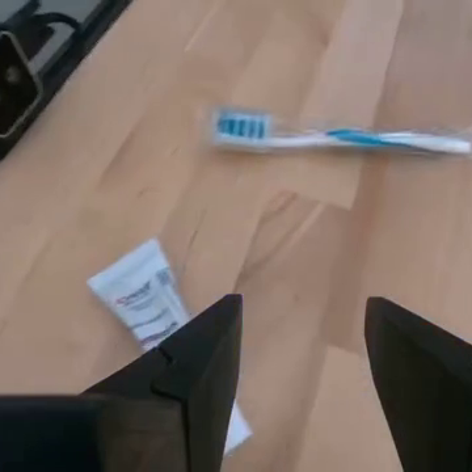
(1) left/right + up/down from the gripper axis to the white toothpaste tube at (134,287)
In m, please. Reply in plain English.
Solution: The sideways and vertical offset from the gripper's axis to the white toothpaste tube at (134,287) is 0.072 meters to the left and 0.031 meters down.
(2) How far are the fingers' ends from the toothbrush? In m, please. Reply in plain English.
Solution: Measured at the fingertips, my distance to the toothbrush is 0.158 meters.
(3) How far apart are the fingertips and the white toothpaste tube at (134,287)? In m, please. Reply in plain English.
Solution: The straight-line distance between the gripper tips and the white toothpaste tube at (134,287) is 0.109 meters.
